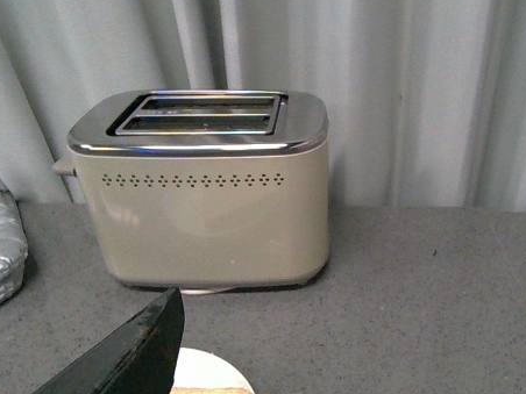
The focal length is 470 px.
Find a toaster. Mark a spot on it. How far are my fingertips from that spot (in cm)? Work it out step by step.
Where the fingertips would meet: pixel (363, 300), depth ≈ 10.0 cm
Toaster: pixel (205, 184), depth ≈ 43.1 cm
Ahead = object depth - fingertip depth = 43.1 - 10.0 = 33.1 cm
Right of the fingertips ≈ -12.0 cm
Down from the fingertips ≈ -3.4 cm
Straight-line distance = sqrt(ahead^2 + right^2 + down^2) = sqrt(33.1^2 + (-12.0)^2 + (-3.4)^2) = 35.4 cm
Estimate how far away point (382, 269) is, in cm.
54.7
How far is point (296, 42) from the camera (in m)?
0.613
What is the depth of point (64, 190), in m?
0.679
